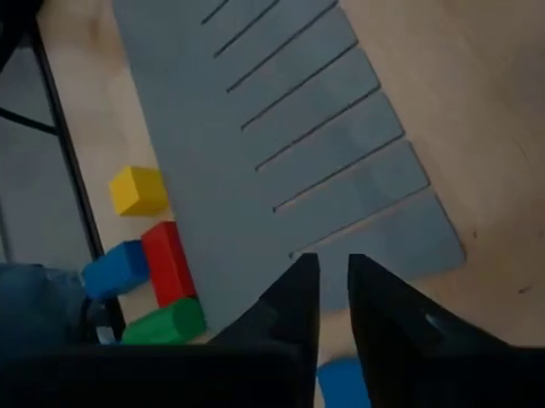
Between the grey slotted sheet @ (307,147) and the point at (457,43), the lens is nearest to the point at (457,43).
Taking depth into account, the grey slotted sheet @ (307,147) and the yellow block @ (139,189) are 13.4 centimetres apart.
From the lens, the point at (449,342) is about 5.6 centimetres away.
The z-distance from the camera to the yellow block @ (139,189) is 28.1 centimetres.
